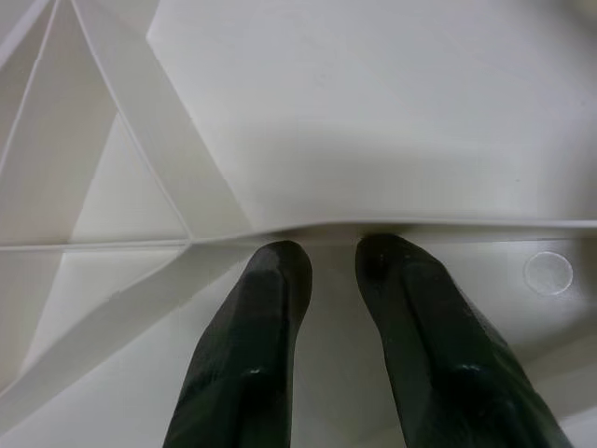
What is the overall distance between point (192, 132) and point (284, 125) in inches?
1.36

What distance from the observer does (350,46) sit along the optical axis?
0.403 feet

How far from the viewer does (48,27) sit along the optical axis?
0.13 metres

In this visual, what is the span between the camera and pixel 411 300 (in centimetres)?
6.6

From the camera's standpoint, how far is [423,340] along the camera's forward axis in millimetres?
60

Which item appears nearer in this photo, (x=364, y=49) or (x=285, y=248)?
(x=285, y=248)

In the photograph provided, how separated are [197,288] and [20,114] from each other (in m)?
0.09

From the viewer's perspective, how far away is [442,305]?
63 mm

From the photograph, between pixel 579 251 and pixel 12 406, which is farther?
pixel 12 406

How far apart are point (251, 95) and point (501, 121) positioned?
79 mm

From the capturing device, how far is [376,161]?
11.7 cm

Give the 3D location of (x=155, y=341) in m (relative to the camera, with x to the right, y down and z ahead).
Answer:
(-0.050, 0.039, 0.124)

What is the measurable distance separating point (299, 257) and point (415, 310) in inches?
1.23

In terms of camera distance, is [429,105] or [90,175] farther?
[90,175]

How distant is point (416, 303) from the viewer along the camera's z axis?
6.5cm

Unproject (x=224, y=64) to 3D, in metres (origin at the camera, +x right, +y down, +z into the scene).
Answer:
(-0.030, -0.057, 0.136)

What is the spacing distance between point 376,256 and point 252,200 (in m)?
0.05

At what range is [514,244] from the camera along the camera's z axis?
0.10 meters

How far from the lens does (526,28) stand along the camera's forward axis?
0.11 m

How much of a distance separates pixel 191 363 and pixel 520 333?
0.08 m

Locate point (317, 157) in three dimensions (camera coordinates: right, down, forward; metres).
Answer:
(0.004, -0.021, 0.122)
